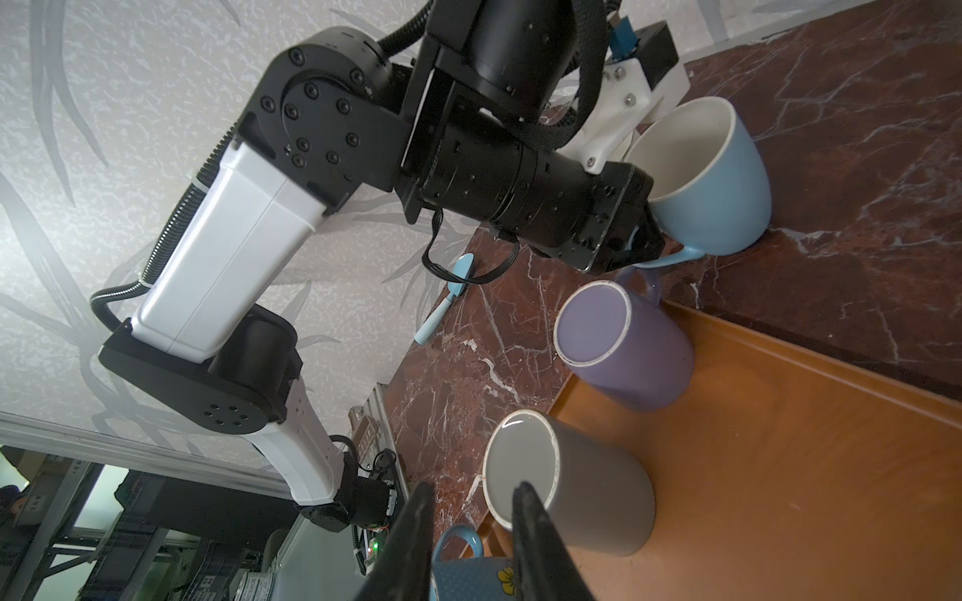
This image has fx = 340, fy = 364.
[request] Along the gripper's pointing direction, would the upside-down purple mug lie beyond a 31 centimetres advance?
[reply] no
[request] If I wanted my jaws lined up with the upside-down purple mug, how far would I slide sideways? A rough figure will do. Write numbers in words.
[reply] right by twelve centimetres
